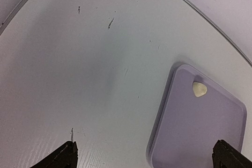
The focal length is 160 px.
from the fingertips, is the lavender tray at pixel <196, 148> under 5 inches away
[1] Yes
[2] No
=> [2] No
